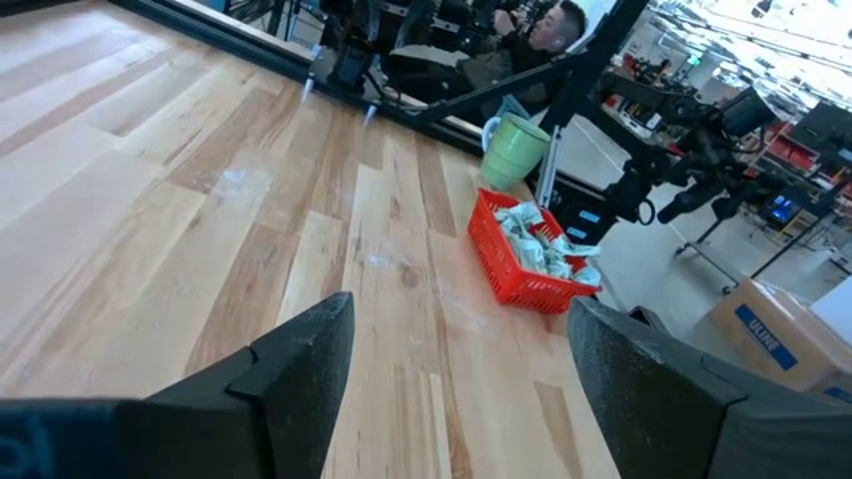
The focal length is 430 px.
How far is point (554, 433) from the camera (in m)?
0.346
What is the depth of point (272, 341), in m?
0.078
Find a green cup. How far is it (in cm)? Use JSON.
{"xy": [515, 141], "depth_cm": 66.6}
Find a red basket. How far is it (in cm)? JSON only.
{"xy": [537, 292], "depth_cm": 44.7}
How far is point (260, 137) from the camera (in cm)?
50.4
